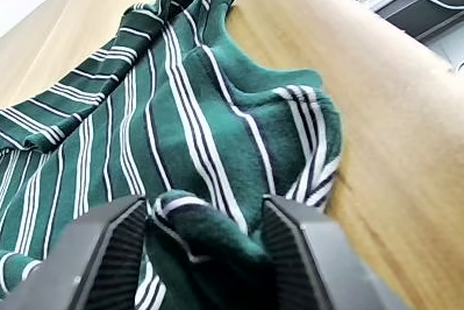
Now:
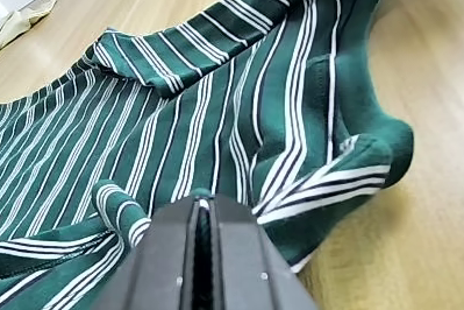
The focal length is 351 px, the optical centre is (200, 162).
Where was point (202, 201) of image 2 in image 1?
moved
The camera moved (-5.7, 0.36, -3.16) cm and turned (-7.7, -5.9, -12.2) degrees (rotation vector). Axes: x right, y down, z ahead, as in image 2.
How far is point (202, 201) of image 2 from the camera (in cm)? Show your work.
Same point in image 1: it moved, so can't triangulate
Estimated depth ≈ 9.5 cm
